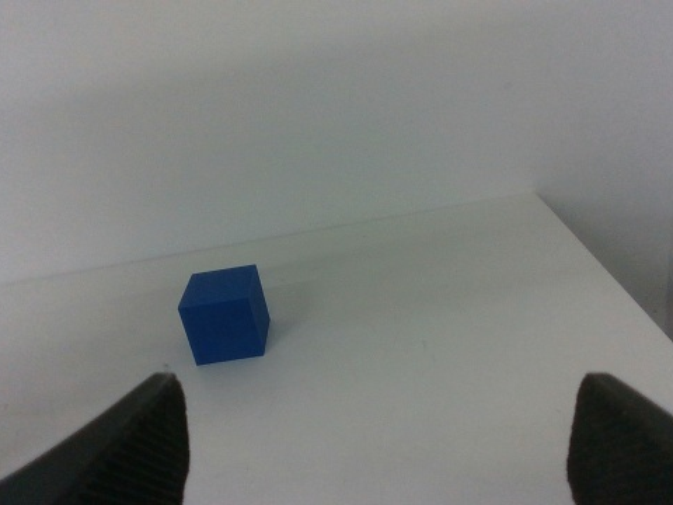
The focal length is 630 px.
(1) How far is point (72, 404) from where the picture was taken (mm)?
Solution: 452 mm
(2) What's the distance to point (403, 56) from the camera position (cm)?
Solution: 59.6 cm
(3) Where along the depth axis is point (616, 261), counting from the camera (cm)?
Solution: 70.8 cm
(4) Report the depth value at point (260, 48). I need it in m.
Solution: 0.587 m
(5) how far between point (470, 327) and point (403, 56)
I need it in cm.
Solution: 27.4 cm
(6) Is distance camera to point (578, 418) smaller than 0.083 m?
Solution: no
